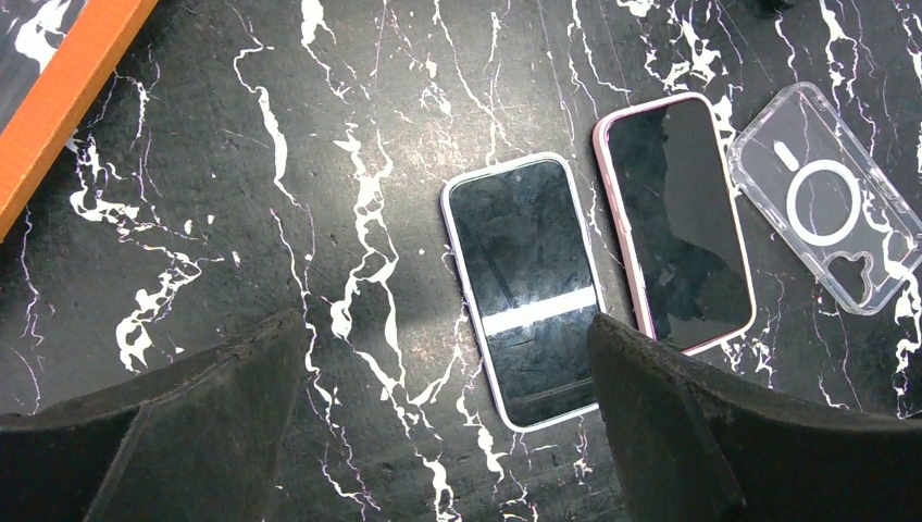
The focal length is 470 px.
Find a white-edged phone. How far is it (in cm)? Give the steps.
Position in the image: (510, 203)
Edge pixels: (499, 164), (566, 418)
Size in the image = sqrt((566 - 499)**2 + (418 - 164)**2) = 263 px
Actual size ~ 15.1 cm
Distance = focal length * actual size / size in the image = 470 * 15.1 / 263 = 27.0 cm
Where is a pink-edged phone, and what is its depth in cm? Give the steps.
Position in the image: (655, 140)
Edge pixels: (647, 103), (707, 348)
Size in the image = sqrt((707 - 647)**2 + (348 - 103)**2) = 252 px
Actual size ~ 15.2 cm
Distance = focal length * actual size / size in the image = 470 * 15.2 / 252 = 28.3 cm
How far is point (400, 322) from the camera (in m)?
0.265
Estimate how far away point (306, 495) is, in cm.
26.2
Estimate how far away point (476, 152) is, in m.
0.266
